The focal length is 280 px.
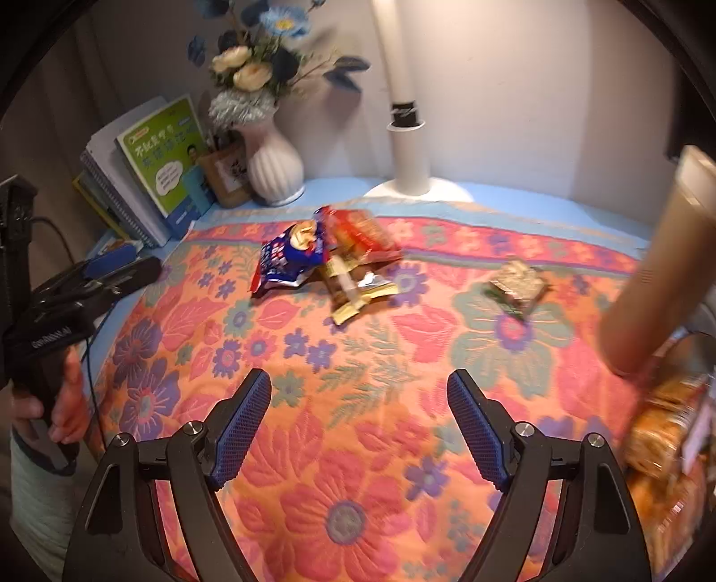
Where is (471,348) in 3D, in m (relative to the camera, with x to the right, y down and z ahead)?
(0.097, 0.041, 0.214)

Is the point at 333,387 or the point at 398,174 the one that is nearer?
the point at 333,387

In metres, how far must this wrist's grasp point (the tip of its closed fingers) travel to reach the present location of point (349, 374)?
0.097

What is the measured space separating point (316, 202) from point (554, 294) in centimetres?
36.3

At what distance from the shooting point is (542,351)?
0.193m

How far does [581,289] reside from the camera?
0.214 meters

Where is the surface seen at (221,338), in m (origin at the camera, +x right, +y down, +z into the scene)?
(-0.147, 0.043, 0.274)

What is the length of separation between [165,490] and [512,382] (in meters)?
0.330

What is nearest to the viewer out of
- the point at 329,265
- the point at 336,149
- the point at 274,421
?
the point at 274,421

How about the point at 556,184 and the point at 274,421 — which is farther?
the point at 556,184

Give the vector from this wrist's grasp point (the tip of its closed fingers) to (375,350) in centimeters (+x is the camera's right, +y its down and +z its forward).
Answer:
(1.6, 0.8, 10.3)

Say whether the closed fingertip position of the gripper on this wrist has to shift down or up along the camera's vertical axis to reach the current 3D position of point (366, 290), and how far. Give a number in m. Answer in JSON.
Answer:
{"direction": "up", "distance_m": 0.044}

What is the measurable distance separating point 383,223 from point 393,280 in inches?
2.99

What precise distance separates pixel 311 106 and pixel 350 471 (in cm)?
48.1

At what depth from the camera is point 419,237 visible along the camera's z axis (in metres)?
0.287

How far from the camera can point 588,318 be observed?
19.5cm

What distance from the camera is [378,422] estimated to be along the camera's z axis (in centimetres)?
19.3

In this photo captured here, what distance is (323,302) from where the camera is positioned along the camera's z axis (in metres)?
0.278

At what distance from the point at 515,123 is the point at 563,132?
0.250 feet

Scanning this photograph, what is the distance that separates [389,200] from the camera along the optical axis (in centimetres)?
34.2

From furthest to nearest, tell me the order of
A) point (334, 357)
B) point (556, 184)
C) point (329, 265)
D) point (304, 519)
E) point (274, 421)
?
point (556, 184)
point (329, 265)
point (334, 357)
point (274, 421)
point (304, 519)

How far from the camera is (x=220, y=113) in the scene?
288 millimetres

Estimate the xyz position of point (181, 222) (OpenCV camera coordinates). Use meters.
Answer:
(-0.352, -0.154, 0.459)

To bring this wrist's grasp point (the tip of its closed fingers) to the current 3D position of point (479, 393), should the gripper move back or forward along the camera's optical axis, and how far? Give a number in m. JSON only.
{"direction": "back", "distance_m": 0.040}

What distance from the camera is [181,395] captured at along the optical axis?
0.770 ft

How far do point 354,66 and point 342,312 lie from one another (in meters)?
0.314

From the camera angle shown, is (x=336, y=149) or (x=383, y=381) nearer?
(x=383, y=381)
